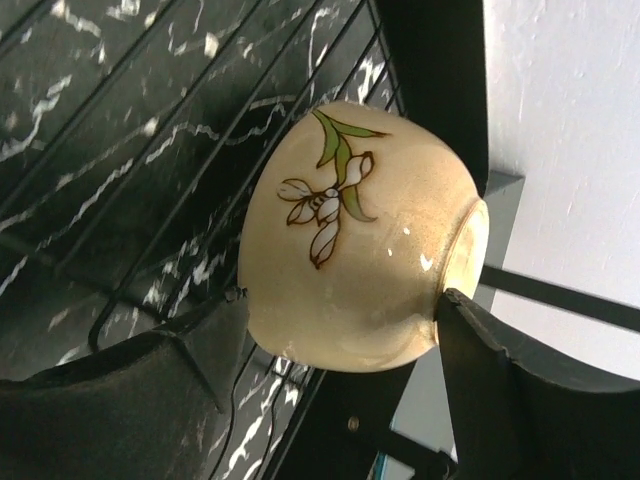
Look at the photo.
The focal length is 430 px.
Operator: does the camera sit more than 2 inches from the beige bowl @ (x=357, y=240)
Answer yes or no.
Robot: Yes
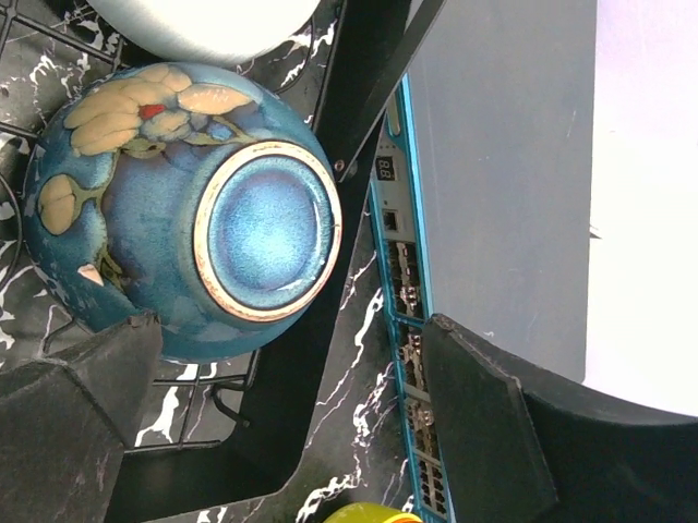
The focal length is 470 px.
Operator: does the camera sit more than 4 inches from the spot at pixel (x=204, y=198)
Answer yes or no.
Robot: Yes
